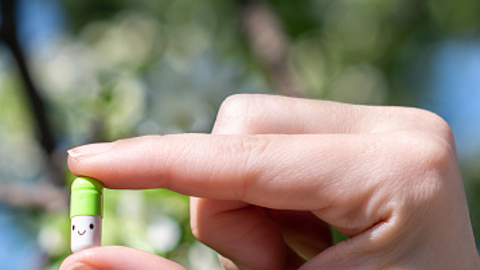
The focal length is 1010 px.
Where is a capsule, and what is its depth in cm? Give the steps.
Location: (86, 214)
Opposite edges: (85, 249), (86, 177)
Span in the image = √((86 - 85)² + (249 - 177)²) = 72 px
Actual span ≈ 1.7 cm
Distance from the camera = focal length × actual span / span in the image = 1010 × 1.7 / 72 = 23.8 cm
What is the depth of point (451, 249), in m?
0.226
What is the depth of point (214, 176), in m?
0.223
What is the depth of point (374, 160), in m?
0.219
